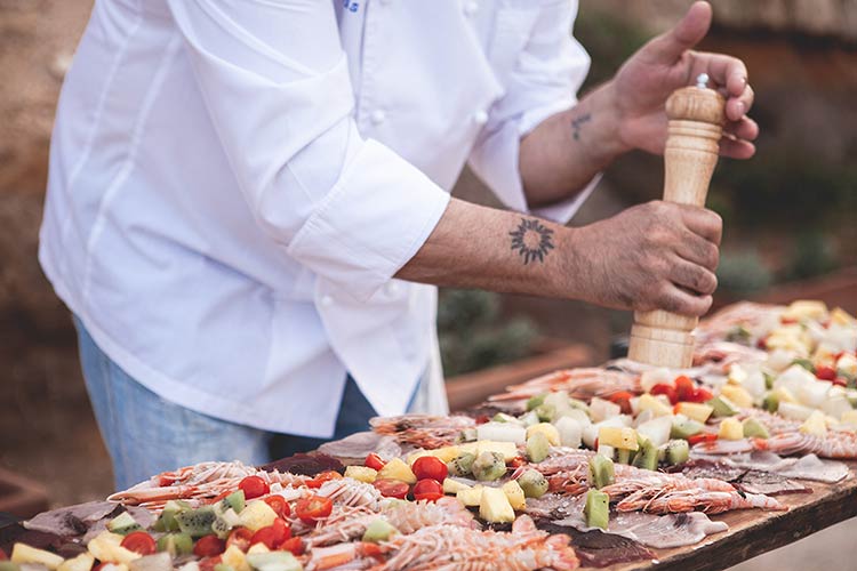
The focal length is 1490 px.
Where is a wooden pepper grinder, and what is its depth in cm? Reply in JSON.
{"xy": [681, 190], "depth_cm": 134.1}
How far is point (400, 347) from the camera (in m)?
1.541
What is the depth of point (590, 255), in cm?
131.1
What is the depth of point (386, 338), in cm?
152.4
